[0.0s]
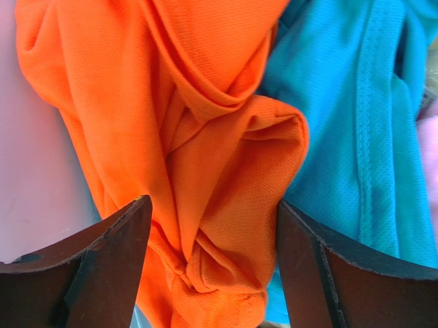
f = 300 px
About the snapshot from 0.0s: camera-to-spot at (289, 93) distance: 13.7 cm
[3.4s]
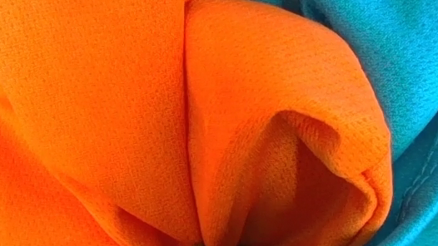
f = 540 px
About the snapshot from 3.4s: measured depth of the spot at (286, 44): 10.4 cm
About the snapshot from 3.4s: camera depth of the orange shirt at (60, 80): 11.3 cm
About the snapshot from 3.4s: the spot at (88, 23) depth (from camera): 11.0 cm
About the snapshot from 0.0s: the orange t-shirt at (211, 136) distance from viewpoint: 13.7 cm
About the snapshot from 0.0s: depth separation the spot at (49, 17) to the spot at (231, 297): 2.6 cm
